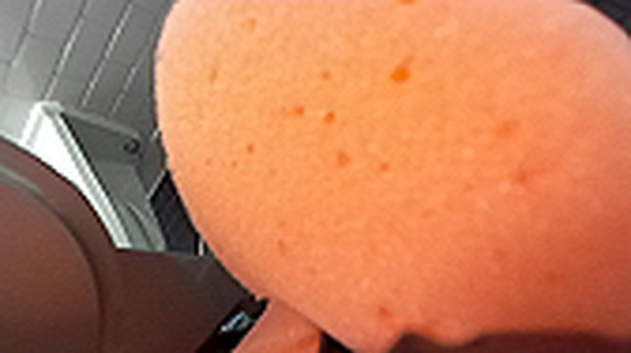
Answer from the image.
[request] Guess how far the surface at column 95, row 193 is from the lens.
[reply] 23.7 in
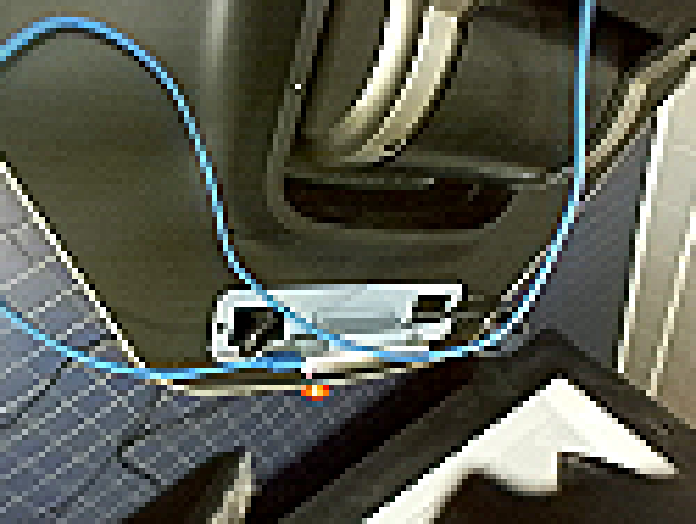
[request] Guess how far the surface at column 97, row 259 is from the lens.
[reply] 10.1 in
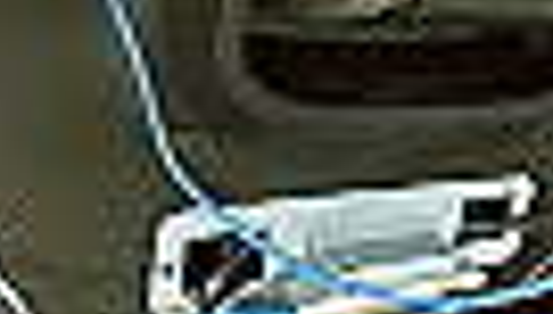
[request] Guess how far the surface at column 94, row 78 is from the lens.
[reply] 10.9 in
